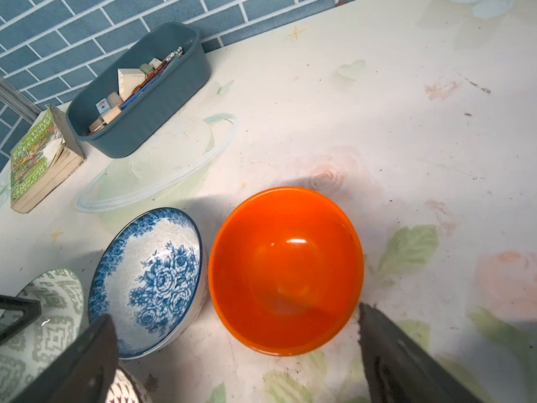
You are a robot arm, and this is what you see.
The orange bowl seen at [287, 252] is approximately 110 millimetres in width.
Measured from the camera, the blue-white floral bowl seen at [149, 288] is 284 millimetres away.
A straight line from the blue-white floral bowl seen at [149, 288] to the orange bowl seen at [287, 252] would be 145 millimetres long.
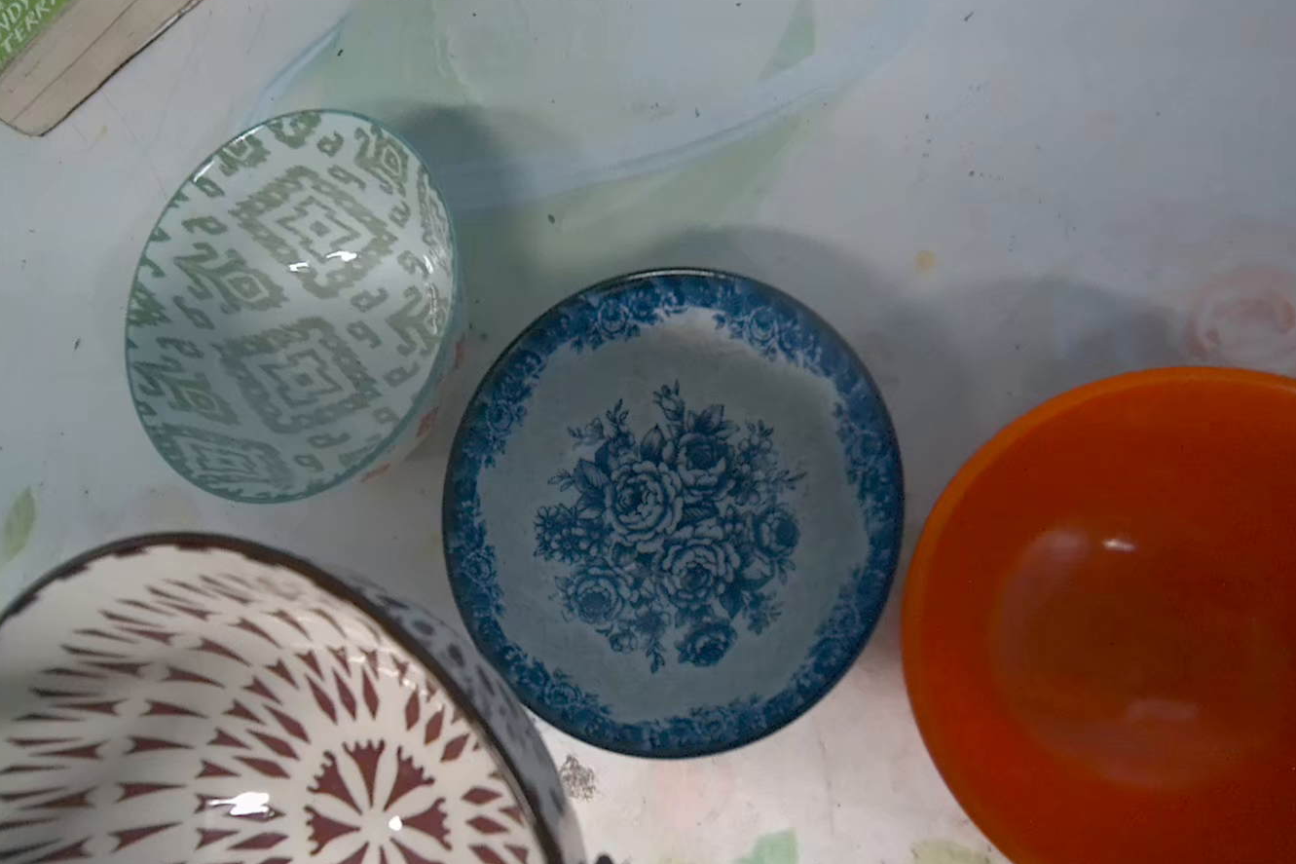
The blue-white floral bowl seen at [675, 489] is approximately 115 millimetres in width.
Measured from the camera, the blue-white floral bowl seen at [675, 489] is 212 millimetres away.
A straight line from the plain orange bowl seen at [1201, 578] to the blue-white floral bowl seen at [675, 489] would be 137 millimetres long.
